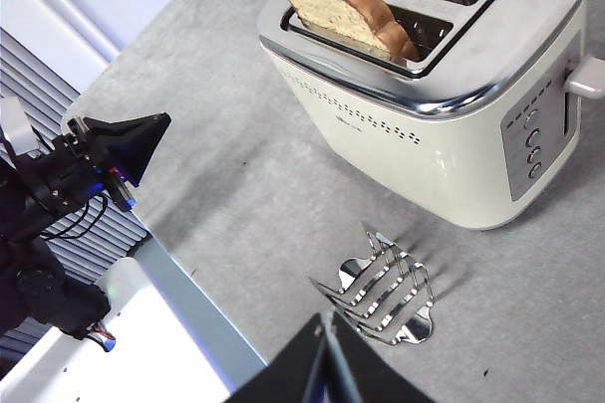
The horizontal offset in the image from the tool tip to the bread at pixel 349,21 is 15 mm to the right.
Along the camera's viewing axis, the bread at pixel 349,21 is 320 mm out.
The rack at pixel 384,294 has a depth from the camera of 428 mm.
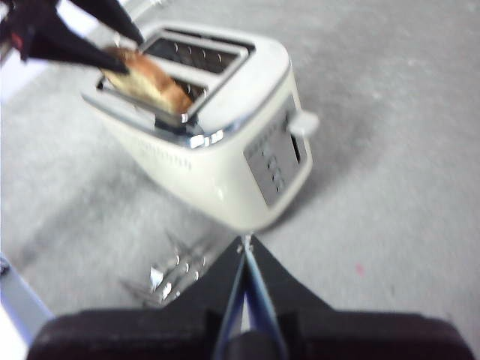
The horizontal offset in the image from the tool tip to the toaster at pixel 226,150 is 18 mm to the left.
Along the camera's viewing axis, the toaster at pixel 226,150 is 299 mm out.
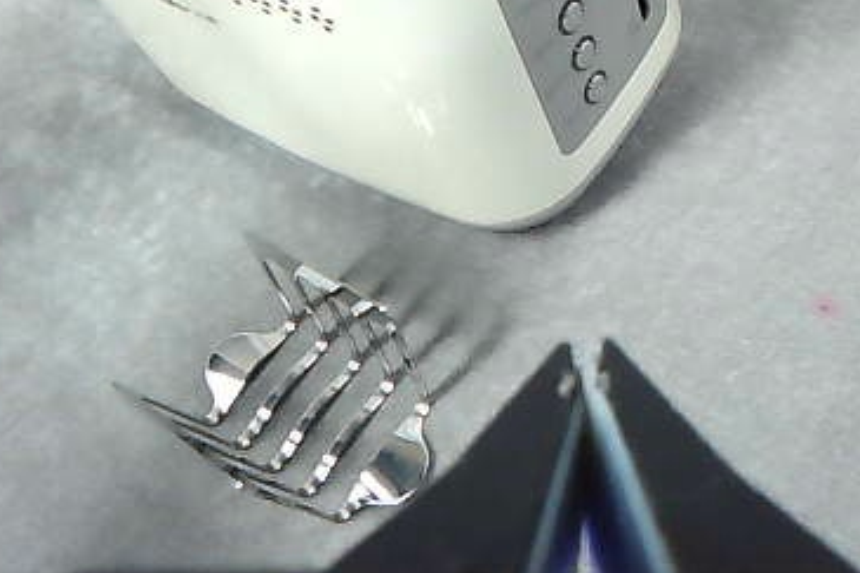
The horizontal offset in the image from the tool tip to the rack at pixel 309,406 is 111 mm to the left.
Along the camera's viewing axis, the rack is 425 mm out.
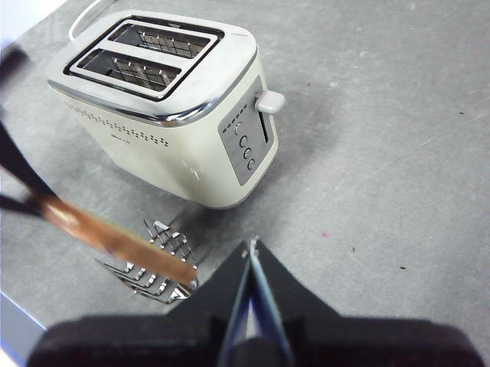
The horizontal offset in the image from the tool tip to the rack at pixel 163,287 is 104 mm to the left.
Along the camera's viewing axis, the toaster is 315 mm out.
